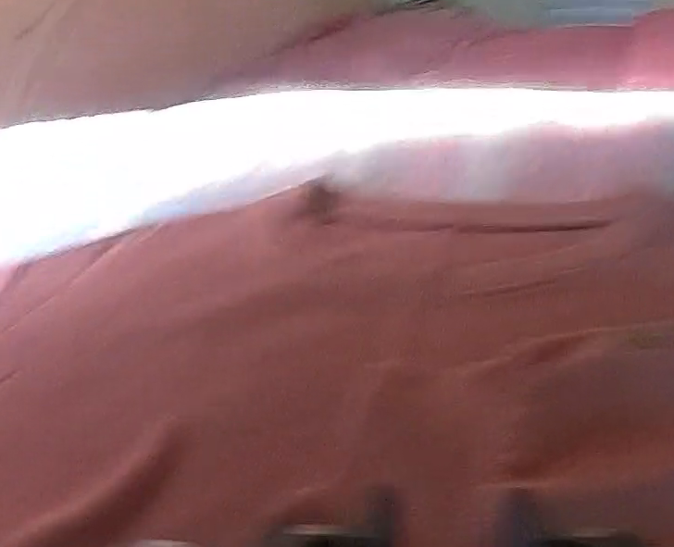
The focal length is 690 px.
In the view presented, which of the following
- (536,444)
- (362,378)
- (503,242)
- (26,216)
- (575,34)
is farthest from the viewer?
(575,34)

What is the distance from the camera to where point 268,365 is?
0.296 metres

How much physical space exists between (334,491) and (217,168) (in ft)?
1.051

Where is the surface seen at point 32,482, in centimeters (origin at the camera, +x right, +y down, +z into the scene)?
(-13.3, 8.4, 26.7)

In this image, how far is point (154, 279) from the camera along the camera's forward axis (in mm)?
382

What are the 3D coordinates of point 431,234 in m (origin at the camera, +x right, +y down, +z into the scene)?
(0.049, -0.020, 0.360)

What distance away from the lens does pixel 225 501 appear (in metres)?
0.238

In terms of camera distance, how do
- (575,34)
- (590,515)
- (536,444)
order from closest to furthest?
(590,515)
(536,444)
(575,34)

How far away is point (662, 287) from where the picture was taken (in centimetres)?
27.8

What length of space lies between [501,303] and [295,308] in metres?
0.097

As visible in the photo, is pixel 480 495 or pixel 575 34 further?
pixel 575 34

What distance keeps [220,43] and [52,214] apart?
45.81 inches

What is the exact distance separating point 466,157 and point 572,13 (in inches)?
83.35

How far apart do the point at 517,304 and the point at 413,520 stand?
0.387 ft

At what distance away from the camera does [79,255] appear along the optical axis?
0.433 m

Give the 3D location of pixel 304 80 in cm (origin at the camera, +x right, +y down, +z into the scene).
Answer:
(-8.4, -43.5, 152.6)

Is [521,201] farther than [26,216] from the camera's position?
No

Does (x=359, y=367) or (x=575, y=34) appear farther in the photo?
(x=575, y=34)

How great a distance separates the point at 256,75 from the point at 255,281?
4.386 ft

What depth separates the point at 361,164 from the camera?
0.453 metres

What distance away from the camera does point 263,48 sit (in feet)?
5.685

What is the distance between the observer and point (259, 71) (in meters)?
1.632

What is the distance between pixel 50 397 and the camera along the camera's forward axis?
1.033 ft
